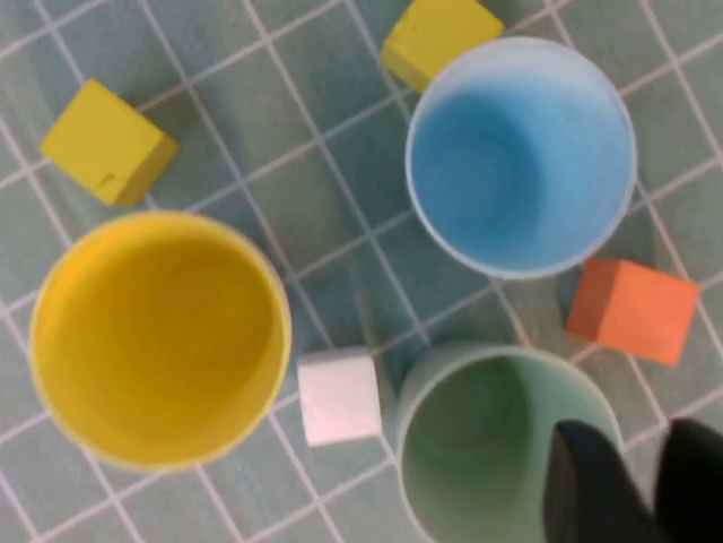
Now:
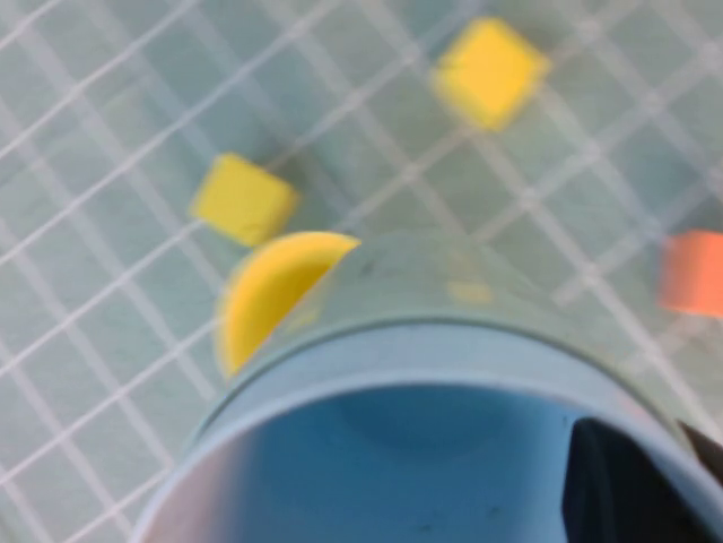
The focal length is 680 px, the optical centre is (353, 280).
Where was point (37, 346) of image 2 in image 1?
out of view
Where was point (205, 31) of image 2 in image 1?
out of view
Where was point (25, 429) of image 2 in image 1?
out of view
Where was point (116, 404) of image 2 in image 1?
out of view
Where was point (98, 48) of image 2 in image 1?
out of view
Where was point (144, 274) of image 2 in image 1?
out of view
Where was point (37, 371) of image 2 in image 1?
out of view
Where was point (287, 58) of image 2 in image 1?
out of view
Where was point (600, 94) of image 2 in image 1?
hidden
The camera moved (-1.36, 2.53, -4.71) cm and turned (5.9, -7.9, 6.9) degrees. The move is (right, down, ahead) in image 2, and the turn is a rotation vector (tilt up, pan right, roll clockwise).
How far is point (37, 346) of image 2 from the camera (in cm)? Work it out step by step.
Same point in image 1: out of view, so can't triangulate
Depth by eye ~ 38.9 cm
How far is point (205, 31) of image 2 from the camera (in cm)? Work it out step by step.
Same point in image 1: out of view, so can't triangulate
Depth by eye ~ 39.5 cm
